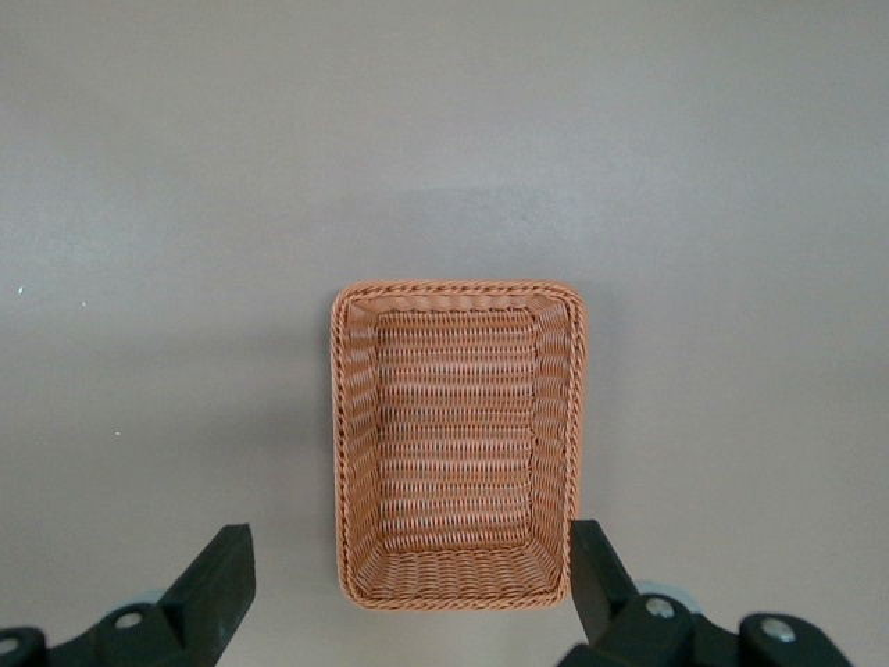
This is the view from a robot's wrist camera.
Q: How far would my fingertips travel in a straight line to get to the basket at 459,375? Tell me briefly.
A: The Euclidean distance from the gripper fingertips to the basket at 459,375 is 41.8 centimeters.
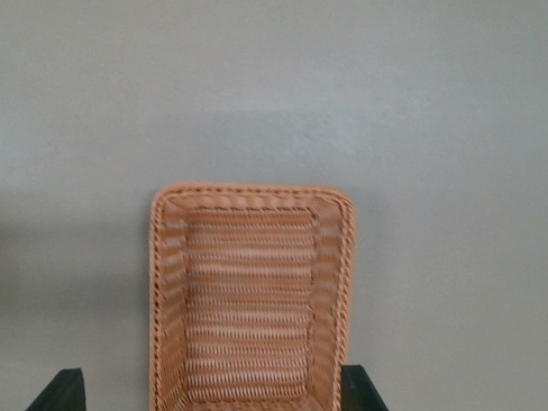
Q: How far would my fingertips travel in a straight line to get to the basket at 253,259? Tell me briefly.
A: The Euclidean distance from the gripper fingertips to the basket at 253,259 is 42.1 centimeters.
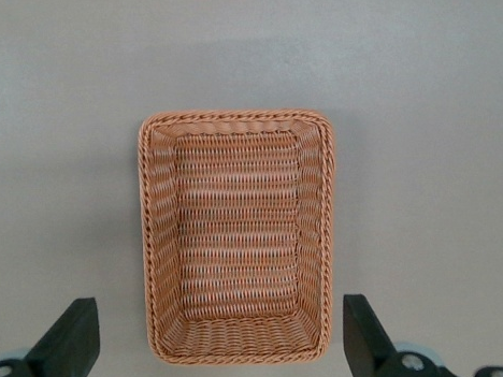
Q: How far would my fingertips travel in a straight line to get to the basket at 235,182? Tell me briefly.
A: The Euclidean distance from the gripper fingertips to the basket at 235,182 is 42.1 centimeters.
